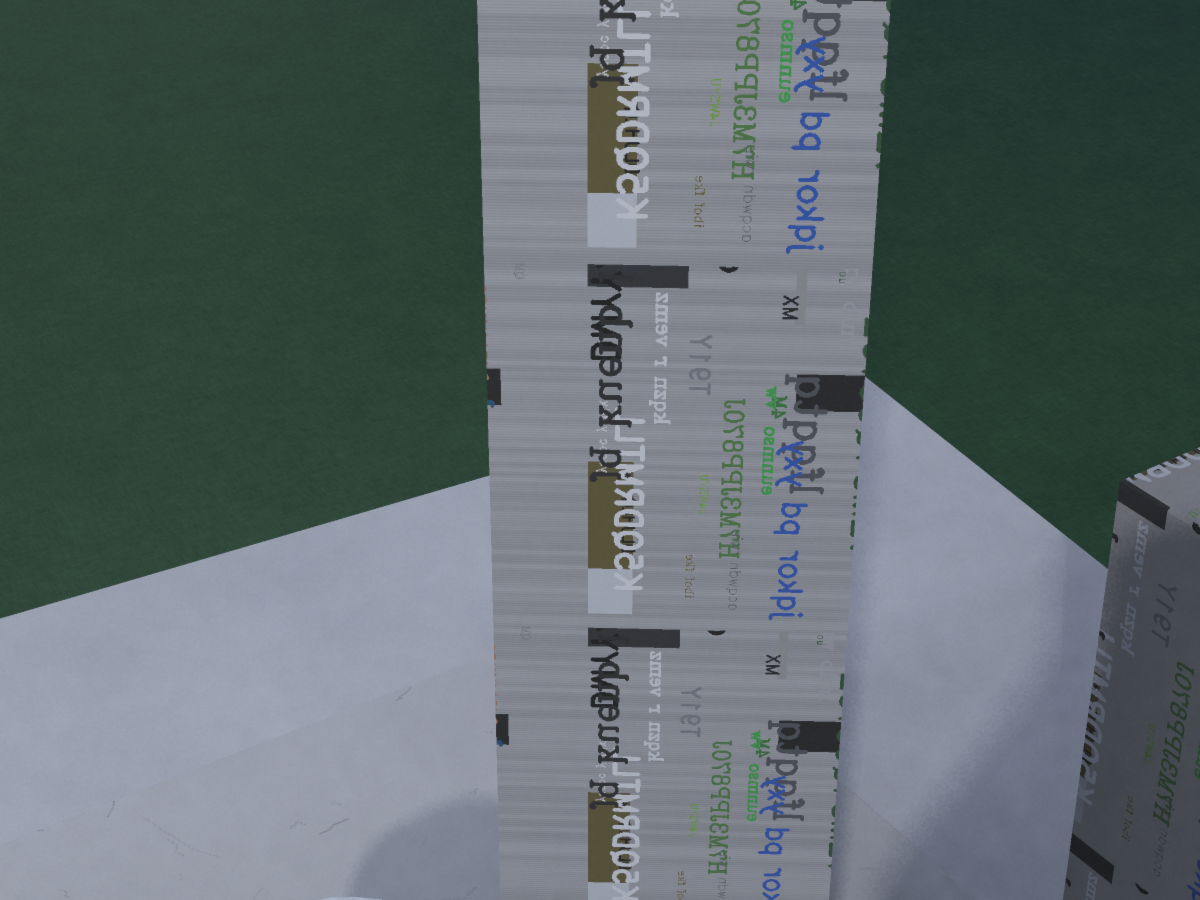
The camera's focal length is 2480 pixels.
depth reading for pixel (1197, 598): 44.5 cm.
true distance pixel (1097, 603) to pixel (1161, 559): 24.8 cm.
pixel (1161, 559) distance to camera: 44.9 cm.
